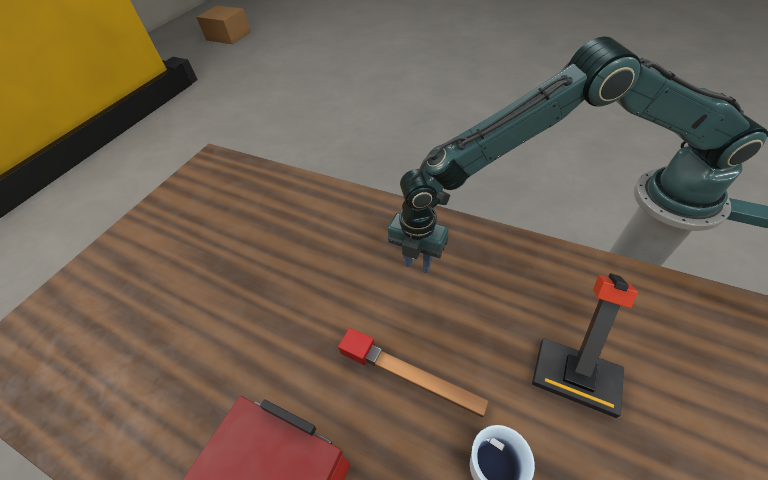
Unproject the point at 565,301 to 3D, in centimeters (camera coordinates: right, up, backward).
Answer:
(37.7, -12.8, -76.8)

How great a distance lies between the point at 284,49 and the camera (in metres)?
3.52

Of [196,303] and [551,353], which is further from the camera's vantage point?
[196,303]

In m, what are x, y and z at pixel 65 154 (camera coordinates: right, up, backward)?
(-2.148, 0.577, -2.497)

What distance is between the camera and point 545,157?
7.514 feet

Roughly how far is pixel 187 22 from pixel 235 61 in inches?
52.14

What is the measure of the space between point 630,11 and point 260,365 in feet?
14.80

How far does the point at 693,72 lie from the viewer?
2.78 meters

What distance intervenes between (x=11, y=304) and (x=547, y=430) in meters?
2.49

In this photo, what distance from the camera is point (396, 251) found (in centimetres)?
88.1

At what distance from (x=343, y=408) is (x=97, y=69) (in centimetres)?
308.0

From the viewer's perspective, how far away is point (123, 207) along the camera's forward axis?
2.27 metres

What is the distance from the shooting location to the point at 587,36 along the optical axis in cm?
326.1

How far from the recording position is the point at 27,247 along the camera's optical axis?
6.923 ft

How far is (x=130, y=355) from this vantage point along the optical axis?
759 mm

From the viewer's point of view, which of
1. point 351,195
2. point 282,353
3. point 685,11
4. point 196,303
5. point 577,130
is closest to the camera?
point 282,353

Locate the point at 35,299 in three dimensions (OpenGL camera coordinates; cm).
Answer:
(-81.4, -13.9, -86.5)

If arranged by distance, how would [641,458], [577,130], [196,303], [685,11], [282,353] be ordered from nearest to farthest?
[641,458], [282,353], [196,303], [577,130], [685,11]

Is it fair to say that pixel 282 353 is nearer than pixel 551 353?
No

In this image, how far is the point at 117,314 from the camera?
824 millimetres

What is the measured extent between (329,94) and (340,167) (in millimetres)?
915

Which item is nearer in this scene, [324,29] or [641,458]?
[641,458]

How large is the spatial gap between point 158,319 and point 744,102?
3560 millimetres
